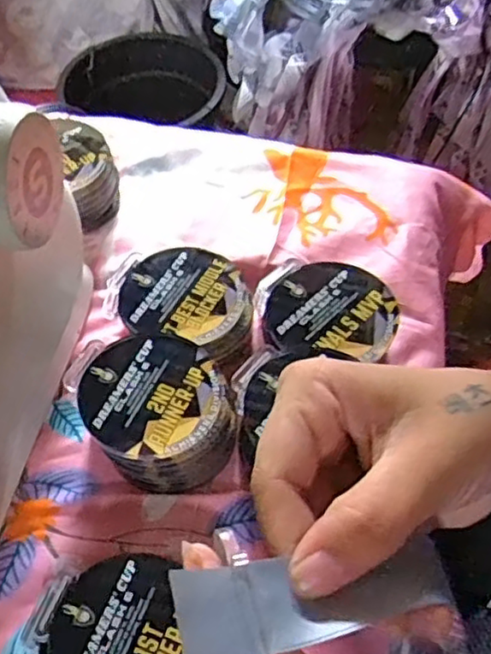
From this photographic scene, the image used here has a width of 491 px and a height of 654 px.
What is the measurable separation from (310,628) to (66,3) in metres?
1.540

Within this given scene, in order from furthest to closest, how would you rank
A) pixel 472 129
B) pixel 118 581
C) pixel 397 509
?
pixel 472 129
pixel 118 581
pixel 397 509

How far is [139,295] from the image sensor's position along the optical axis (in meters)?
0.393

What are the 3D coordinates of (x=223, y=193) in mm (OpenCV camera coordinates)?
(-17, -98, 499)

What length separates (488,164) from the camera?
3.545ft

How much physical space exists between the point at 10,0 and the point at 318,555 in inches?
61.73

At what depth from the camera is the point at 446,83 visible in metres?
1.005

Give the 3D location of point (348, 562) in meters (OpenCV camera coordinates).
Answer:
(0.029, 0.067, 0.184)

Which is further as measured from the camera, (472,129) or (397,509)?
(472,129)

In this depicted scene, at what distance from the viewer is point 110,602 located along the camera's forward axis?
0.290 metres

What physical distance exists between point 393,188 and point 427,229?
0.042 metres

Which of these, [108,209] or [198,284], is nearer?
[198,284]

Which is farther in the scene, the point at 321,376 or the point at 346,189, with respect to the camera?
the point at 346,189

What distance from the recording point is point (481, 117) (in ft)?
3.344

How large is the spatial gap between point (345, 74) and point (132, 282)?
75.3 centimetres

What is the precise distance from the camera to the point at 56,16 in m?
1.473

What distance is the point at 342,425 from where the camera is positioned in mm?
216

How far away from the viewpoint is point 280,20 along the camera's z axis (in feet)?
3.236

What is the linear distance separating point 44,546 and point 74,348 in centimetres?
12.8

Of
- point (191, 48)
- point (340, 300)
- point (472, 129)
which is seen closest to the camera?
point (340, 300)

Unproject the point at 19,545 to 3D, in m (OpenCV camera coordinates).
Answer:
(-0.119, 0.115, 0.330)

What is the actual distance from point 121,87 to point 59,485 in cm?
116.4

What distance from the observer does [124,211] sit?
1.596 feet
